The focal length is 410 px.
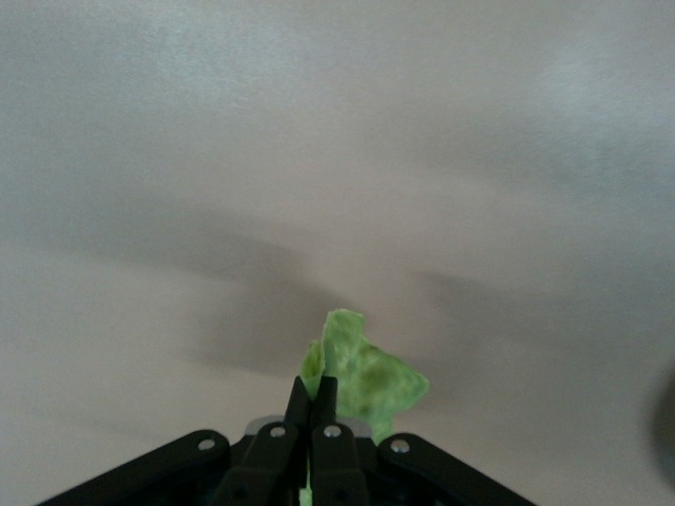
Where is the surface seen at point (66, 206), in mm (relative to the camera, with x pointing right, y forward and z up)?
(-177, 262, 33)

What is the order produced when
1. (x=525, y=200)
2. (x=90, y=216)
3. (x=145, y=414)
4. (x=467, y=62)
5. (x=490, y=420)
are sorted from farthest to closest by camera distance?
(x=145, y=414)
(x=490, y=420)
(x=90, y=216)
(x=525, y=200)
(x=467, y=62)

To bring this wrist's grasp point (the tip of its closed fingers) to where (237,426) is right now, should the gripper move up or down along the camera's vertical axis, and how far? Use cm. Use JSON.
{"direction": "down", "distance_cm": 6.5}

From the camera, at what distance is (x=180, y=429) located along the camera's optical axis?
31.2 centimetres

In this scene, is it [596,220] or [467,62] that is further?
[596,220]

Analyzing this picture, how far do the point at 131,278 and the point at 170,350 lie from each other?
58 mm

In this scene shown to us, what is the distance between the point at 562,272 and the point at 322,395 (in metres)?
0.18

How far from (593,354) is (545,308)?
47 mm

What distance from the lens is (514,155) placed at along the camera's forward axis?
22.6 cm

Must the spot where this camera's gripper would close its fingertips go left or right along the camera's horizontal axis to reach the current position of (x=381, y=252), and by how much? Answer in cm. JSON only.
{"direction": "right", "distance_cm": 3.5}

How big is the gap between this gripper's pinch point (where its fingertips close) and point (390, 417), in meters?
0.04

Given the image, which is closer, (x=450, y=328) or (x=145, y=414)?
(x=450, y=328)

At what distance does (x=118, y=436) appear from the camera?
322mm

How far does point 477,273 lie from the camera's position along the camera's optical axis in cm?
25.0

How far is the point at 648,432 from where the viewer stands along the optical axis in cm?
27.6

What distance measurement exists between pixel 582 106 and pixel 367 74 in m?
0.12

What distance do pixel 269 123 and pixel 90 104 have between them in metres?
0.11

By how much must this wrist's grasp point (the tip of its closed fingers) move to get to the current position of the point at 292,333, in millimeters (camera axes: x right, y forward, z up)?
(-22, 112, 11)

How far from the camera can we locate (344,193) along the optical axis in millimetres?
242

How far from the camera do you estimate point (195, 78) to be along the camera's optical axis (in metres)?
0.23

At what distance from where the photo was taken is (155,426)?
0.31 meters

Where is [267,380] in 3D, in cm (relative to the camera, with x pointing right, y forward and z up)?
(-5.2, 29.0, -8.7)

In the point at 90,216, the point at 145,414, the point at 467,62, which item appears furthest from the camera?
the point at 145,414

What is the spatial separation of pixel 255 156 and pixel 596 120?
188 millimetres

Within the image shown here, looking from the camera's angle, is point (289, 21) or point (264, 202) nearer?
point (289, 21)

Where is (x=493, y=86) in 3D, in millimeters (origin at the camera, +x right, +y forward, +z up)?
(81, 216, 91)

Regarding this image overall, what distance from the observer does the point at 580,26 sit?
203 millimetres
